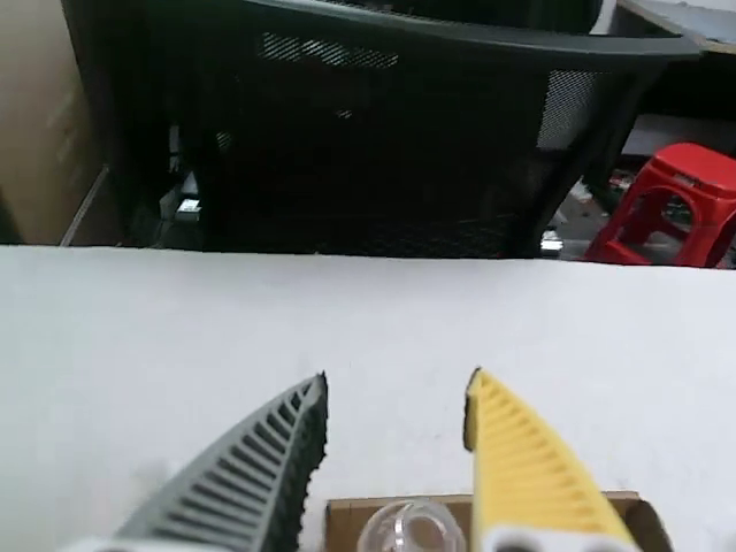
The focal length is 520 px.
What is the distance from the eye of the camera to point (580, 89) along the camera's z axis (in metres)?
0.496

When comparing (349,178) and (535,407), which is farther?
(349,178)

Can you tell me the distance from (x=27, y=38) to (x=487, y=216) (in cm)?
99.1

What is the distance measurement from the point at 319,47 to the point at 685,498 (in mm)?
426

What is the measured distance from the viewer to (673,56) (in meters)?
0.422

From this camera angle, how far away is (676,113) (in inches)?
82.28

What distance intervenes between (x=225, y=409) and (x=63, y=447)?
0.301 feet

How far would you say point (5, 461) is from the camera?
0.950ft

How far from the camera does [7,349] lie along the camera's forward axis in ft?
1.142

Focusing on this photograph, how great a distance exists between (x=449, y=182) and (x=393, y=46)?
0.191 metres

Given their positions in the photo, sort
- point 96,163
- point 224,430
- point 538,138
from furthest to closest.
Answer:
point 96,163 → point 538,138 → point 224,430

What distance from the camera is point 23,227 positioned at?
39.86 inches

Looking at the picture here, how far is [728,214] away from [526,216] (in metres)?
1.150

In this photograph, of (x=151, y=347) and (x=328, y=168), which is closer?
(x=151, y=347)

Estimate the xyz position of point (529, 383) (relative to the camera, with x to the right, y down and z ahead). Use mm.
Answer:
(117, 77, 376)

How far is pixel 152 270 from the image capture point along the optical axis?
0.421m

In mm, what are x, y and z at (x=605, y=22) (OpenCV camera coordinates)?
(911, -980, 2001)

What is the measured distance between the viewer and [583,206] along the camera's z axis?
2066 mm

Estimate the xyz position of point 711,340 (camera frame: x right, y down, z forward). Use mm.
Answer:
(286, 53, 434)

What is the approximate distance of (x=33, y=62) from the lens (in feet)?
3.445

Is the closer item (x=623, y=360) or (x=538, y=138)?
(x=623, y=360)

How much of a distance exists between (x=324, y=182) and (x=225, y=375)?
0.284 metres

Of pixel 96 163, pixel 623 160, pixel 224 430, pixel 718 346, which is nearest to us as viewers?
pixel 224 430
